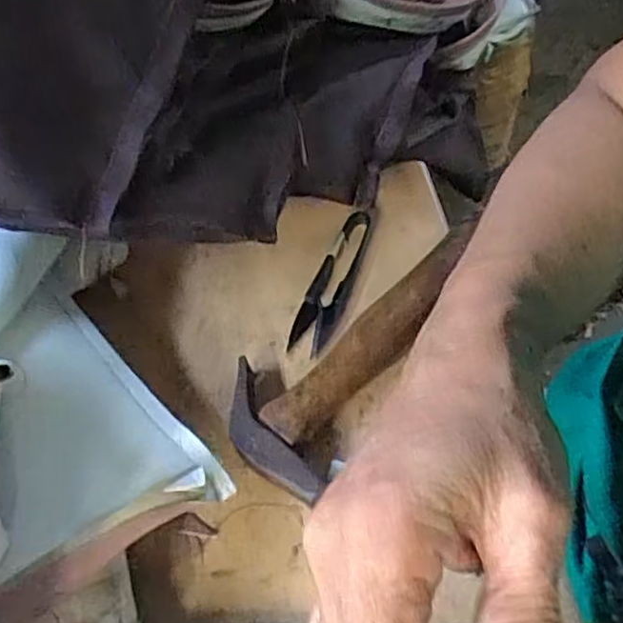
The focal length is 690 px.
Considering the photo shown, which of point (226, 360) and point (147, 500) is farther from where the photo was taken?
point (226, 360)

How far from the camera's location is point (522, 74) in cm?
123.5

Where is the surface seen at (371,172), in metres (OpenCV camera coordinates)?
(0.035, -0.080, 0.394)

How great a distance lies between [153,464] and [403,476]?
0.191 meters

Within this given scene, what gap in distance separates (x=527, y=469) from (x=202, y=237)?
0.228m

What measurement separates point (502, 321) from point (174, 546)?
0.699 feet

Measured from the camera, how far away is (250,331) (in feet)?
1.292

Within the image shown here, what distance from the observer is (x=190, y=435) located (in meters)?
0.330

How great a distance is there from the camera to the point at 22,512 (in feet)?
0.951

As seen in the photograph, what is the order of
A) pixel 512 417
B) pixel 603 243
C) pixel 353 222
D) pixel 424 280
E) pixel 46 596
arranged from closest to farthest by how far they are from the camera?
pixel 512 417
pixel 603 243
pixel 46 596
pixel 424 280
pixel 353 222

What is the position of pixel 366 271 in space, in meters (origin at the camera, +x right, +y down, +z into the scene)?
(0.033, -0.024, 0.415)

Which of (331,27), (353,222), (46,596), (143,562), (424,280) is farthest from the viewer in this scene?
(331,27)

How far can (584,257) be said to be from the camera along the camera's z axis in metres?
0.240

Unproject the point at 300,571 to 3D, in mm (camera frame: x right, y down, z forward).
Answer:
(-5, 121, 328)

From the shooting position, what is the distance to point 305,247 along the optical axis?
423 mm

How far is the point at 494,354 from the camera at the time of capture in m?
0.187

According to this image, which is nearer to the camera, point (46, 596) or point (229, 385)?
point (46, 596)

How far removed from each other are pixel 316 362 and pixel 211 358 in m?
0.060

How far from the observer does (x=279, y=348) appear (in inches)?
15.37

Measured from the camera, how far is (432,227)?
0.436 meters

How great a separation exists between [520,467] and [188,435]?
202 millimetres

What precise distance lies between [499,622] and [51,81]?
10.66 inches

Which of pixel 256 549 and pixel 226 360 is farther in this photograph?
pixel 226 360
